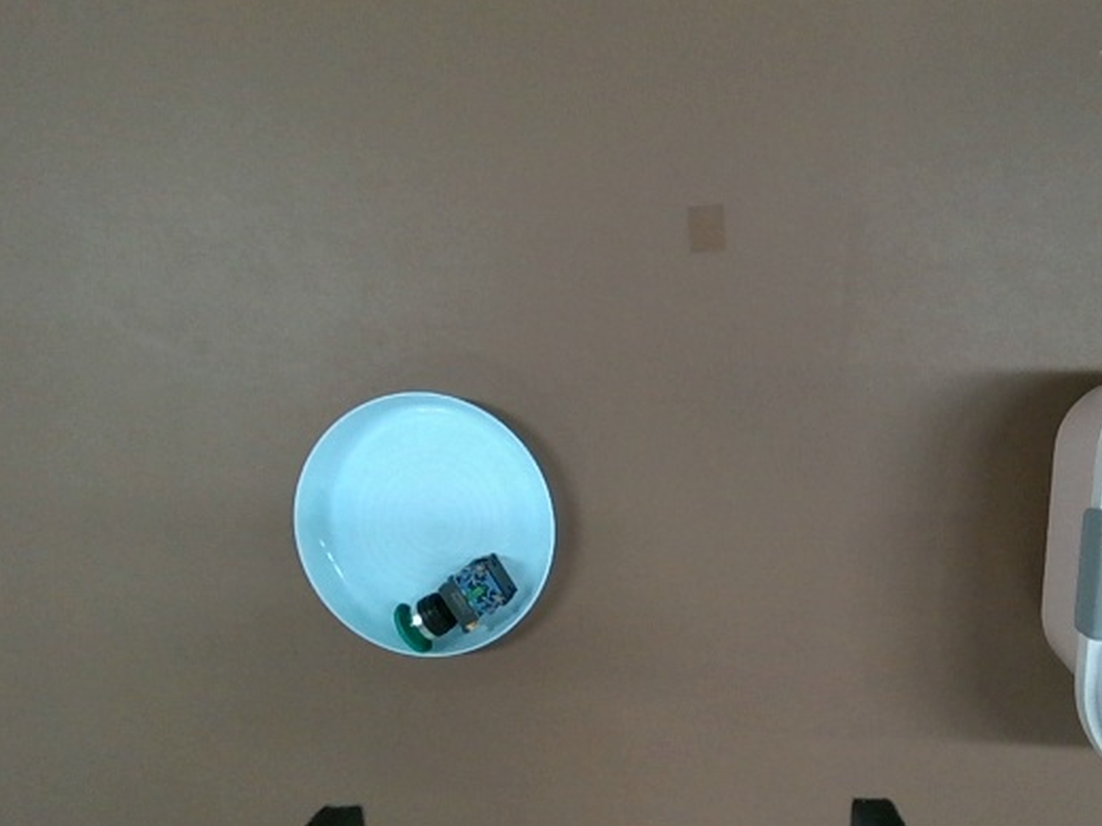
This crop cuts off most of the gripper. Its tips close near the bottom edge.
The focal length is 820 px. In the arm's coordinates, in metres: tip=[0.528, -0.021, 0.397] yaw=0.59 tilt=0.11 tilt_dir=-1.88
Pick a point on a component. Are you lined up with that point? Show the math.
Component: pixel (460, 598)
Spot straight below the gripper: (704, 502)
Gap right in the picture ≈ -0.164 m
Gap up in the picture ≈ -0.060 m
Picture right, in the arm's axes = (cos(yaw), sin(yaw)) = (cos(0.59), sin(0.59)) = (0.831, 0.556)
Picture up, in the arm's axes = (-sin(yaw), cos(yaw)) = (-0.556, 0.831)
Move = gap right × picture right + gap up × picture up = -0.164 × (0.831, 0.556) + (-0.060) × (-0.556, 0.831) = (-0.103, -0.141) m
New position = tip + move = (0.528, -0.021) + (-0.103, -0.141) = (0.425, -0.162) m
Distance to move = √((-0.103)² + (-0.141)²) = 0.175 m
Lined up (within 0.02 m)? 0.175 ≥ 0.02, so no
